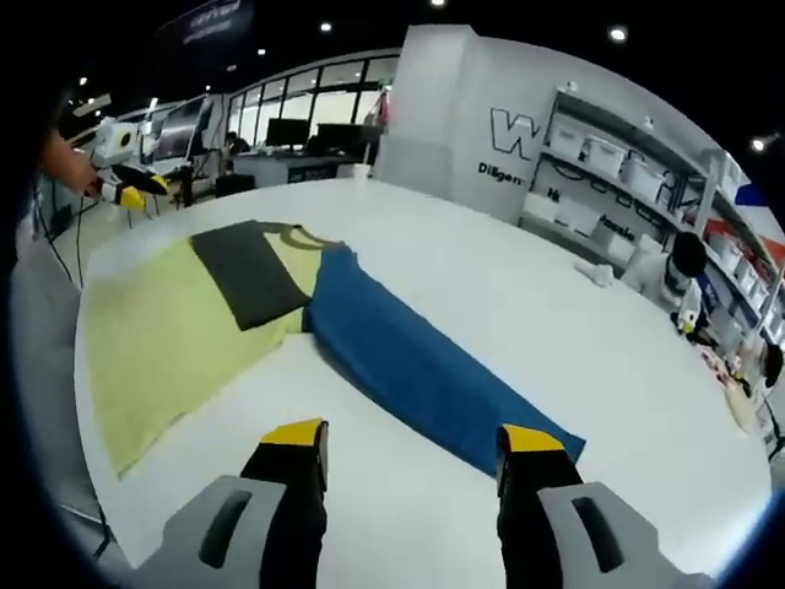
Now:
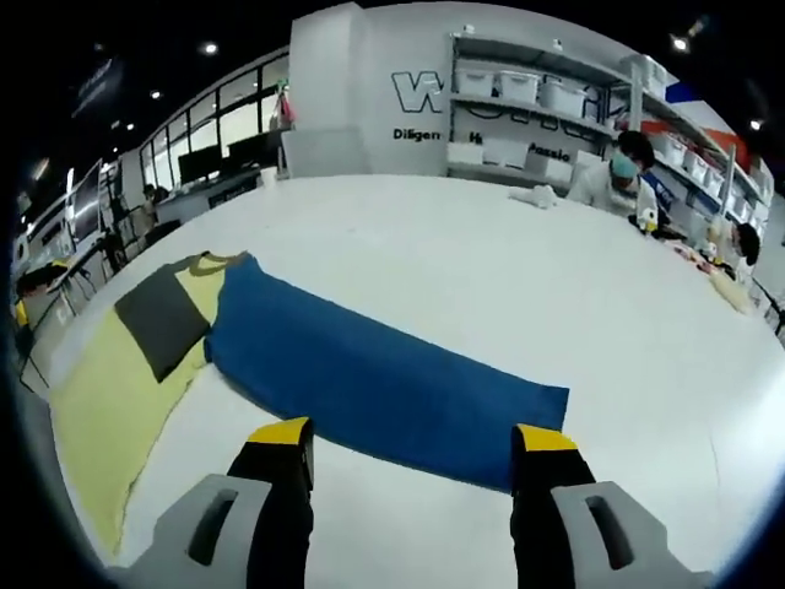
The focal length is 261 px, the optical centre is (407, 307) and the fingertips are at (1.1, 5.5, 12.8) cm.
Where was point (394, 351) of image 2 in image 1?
[472, 376]
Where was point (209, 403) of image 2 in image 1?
[298, 366]
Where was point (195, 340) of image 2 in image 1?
[292, 308]
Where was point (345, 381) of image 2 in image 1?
[431, 386]
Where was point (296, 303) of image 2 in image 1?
[393, 309]
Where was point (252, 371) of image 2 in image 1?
[351, 353]
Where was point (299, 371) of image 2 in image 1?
[394, 366]
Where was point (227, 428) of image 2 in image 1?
[311, 395]
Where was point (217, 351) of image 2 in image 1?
[315, 325]
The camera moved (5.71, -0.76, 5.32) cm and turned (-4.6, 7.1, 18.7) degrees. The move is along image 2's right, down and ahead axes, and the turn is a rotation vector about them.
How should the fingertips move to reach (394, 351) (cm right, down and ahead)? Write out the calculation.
Match in image 1: (472, 376)
Lens distortion: too large to triangulate
Estimated depth ~ 20.4 cm
Right of the camera = (x - centre x) * depth / focal length = (394 - 407) * 20.4 / 261 = -1.0 cm
Down from the camera = (y - centre y) * depth / focal length = (351 - 307) * 20.4 / 261 = 3.4 cm
From the fingertips = (right, down, depth) - fingertips = (-1.0, 3.4, 20.4) - (1.1, 5.5, 12.8) = (-2.1, -2.1, 7.6) cm
Between the fingers? no
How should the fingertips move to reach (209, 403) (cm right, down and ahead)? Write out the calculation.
Match in image 1: (298, 366)
Lens distortion: too large to triangulate
Estimated depth ~ 15.4 cm
Right of the camera ~ -16.0 cm
Down from the camera ~ 7.7 cm
From the fingertips = (right, down, depth) - fingertips = (-16.0, 7.7, 15.4) - (1.1, 5.5, 12.8) = (-17.1, 2.2, 2.6) cm
Between the fingers? no
